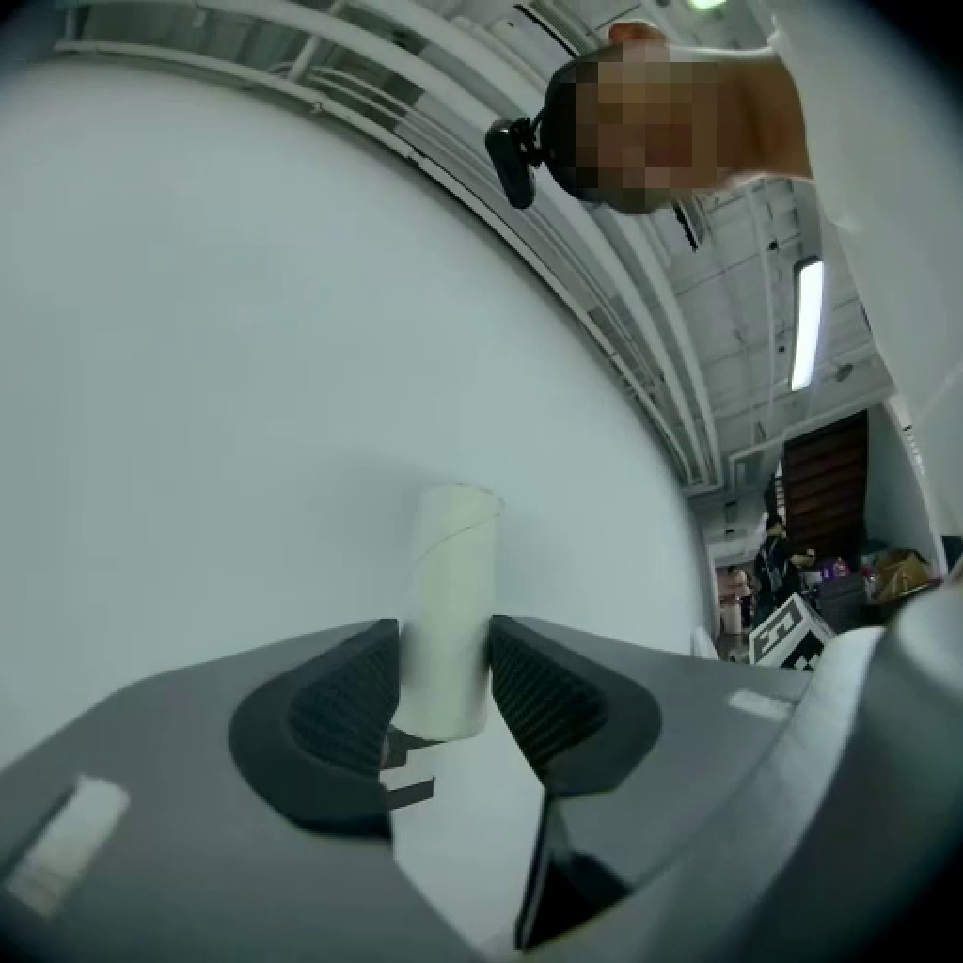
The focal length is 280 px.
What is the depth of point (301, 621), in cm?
23.9
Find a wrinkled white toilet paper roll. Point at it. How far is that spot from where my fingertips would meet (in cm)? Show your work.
Where the fingertips would meet: pixel (468, 609), depth ≈ 11.0 cm
Wrinkled white toilet paper roll: pixel (444, 631), depth ≈ 11.0 cm
Ahead = object depth − fingertip depth = 11.0 − 11.0 = 0.0 cm
Right of the fingertips ≈ -1.0 cm
Down from the fingertips ≈ 1.0 cm
Straight-line distance = √(ahead² + right² + down²) = √(0.0² + (-1.0)² + 1.0²) = 1.4 cm
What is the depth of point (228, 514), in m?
0.224
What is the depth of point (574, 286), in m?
1.198
